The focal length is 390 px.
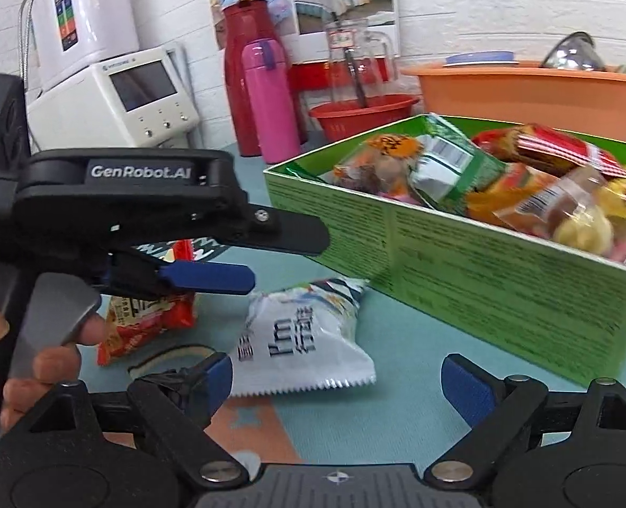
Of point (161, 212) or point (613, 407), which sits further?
point (161, 212)

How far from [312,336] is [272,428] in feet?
0.16

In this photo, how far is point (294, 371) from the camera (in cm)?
17.7

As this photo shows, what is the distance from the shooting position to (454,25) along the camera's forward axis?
56.2 centimetres

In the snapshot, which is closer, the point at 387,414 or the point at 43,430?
the point at 43,430

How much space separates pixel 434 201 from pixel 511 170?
0.185 ft

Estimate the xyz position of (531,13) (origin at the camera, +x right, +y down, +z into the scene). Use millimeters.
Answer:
(353, -404, 489)

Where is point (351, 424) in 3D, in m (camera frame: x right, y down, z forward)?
(0.017, 0.079, 0.170)

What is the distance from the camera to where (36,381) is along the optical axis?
12.4 cm

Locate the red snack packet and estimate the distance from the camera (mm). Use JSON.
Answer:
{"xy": [146, 325], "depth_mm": 244}

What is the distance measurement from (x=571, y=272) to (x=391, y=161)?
154 mm

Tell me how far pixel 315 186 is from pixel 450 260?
107 millimetres

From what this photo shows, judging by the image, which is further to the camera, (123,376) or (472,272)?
(123,376)

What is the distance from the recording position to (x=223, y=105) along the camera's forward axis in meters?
0.84

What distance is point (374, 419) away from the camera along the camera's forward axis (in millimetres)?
170

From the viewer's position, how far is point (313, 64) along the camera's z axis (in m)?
0.69

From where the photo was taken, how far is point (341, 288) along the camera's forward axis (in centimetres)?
22.6

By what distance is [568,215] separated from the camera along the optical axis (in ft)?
0.50

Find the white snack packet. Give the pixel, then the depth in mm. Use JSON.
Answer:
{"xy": [303, 335], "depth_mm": 182}

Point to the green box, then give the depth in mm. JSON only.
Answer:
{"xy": [470, 261], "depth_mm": 178}
